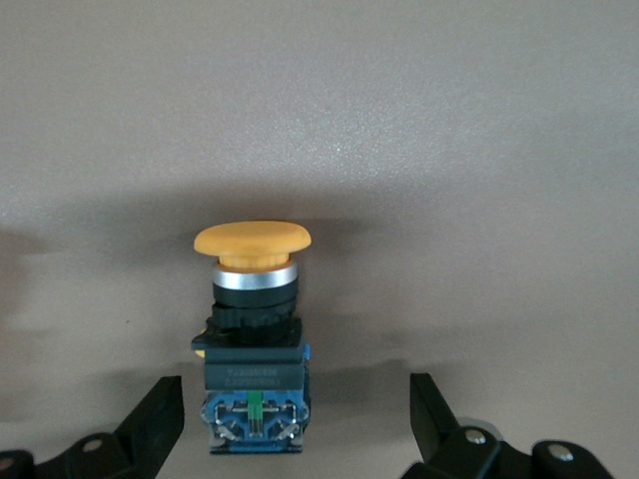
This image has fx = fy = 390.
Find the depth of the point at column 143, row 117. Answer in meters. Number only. 0.142
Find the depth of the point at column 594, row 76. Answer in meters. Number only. 0.146
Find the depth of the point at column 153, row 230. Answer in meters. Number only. 0.148
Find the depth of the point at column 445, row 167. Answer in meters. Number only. 0.149
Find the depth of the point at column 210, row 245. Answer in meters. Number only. 0.131
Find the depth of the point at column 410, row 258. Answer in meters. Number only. 0.153
